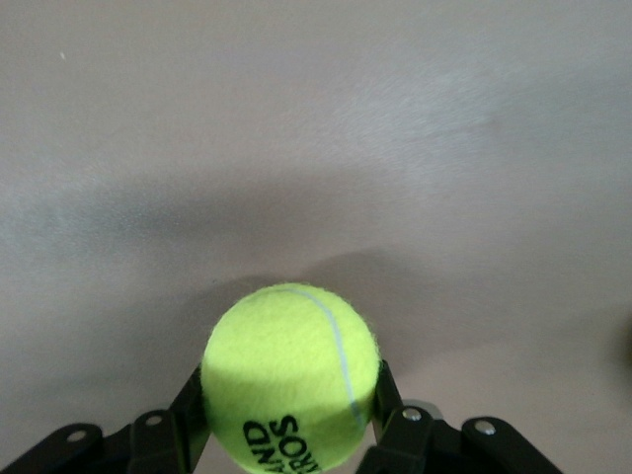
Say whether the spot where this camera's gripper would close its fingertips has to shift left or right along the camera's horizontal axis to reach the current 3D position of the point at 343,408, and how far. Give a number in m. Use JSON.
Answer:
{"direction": "right", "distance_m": 0.018}

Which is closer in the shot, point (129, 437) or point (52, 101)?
point (129, 437)

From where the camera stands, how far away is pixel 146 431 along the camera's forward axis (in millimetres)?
107

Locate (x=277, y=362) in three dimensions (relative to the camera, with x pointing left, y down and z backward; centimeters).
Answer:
(1.2, 3.7, -11.3)

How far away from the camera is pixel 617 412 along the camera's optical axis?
194 millimetres

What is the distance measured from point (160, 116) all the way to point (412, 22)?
11.8 cm

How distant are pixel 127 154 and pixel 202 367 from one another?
4.09 inches

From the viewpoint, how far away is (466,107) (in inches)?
6.67

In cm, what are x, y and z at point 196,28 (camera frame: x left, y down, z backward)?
(5.3, -9.1, -16.4)

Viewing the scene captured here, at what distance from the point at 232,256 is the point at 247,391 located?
0.261ft

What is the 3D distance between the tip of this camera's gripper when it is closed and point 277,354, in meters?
0.056

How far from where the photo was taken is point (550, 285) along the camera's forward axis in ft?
0.601

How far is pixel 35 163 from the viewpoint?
0.173 meters

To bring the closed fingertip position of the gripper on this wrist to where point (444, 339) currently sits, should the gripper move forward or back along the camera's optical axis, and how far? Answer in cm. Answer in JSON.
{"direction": "forward", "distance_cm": 2.4}

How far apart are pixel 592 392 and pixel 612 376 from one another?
0.042 feet

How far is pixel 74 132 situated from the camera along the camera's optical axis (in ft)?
0.561

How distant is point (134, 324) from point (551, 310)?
204mm

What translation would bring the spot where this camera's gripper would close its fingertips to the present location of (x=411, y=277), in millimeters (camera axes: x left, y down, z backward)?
(-55, -41, -19)

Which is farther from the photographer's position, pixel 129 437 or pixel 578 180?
pixel 578 180

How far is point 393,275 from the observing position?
18.2 centimetres

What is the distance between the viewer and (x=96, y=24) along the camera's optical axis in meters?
0.164

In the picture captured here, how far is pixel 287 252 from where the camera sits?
180 millimetres

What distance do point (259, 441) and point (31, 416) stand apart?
15.5cm

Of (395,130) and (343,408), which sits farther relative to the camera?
(395,130)

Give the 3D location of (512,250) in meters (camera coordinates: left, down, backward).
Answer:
(-0.092, 0.006, -0.180)
